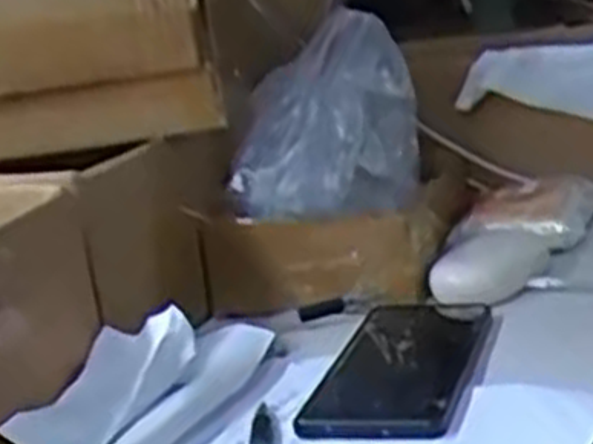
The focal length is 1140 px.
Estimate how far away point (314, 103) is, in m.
0.721
